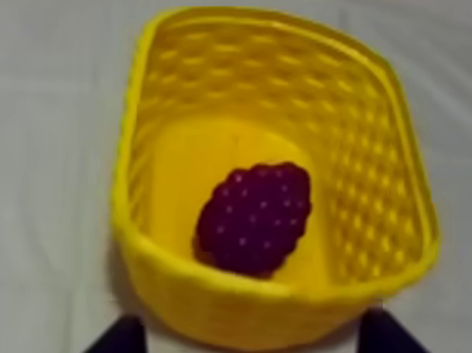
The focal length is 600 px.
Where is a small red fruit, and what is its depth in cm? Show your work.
Position in the image: (251, 227)
Edge pixels: (210, 200), (303, 231)
Size in pixels = sqrt((303 - 210)^2 + (231 - 200)^2) = 98 px
Actual size ≈ 6.3 cm
Distance = focal length * actual size / size in pixels = 600 * 6.3 / 98 = 38.6 cm
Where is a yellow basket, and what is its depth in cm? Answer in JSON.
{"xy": [262, 89], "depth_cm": 44.5}
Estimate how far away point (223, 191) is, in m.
0.380
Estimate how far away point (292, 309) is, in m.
0.286
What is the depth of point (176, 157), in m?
0.432
